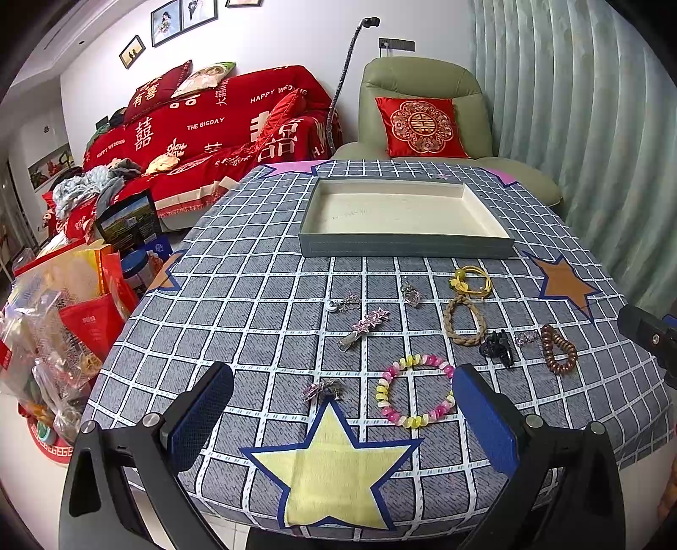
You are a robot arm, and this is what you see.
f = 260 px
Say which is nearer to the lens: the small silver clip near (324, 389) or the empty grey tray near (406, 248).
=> the small silver clip
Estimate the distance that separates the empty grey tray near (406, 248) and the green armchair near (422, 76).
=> 140.8 cm
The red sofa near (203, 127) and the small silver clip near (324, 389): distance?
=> 193.4 cm
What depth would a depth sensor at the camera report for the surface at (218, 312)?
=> 27.1 cm
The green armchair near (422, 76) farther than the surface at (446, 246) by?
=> 73.9 cm
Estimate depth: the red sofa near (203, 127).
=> 137.6 cm
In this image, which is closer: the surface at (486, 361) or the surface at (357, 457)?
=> the surface at (357, 457)
